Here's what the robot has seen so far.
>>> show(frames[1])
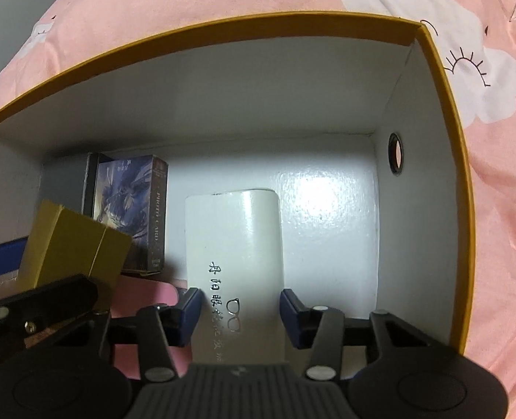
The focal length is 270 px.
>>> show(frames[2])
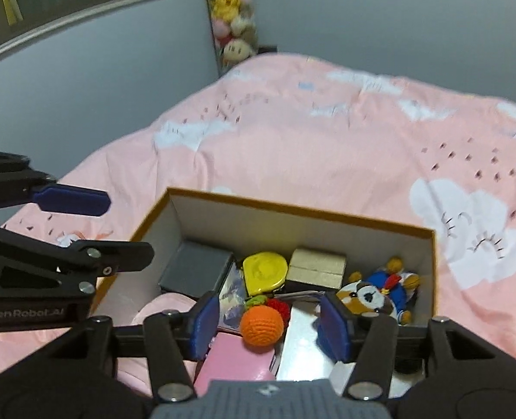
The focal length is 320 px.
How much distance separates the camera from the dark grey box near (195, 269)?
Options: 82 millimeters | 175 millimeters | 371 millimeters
371 millimeters
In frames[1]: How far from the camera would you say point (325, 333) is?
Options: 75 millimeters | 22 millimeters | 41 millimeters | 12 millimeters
75 millimeters
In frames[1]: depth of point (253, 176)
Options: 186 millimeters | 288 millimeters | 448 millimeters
186 millimeters
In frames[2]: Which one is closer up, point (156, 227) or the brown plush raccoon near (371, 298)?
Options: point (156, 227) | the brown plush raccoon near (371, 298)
the brown plush raccoon near (371, 298)
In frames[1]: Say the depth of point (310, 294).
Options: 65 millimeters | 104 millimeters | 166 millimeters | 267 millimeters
166 millimeters
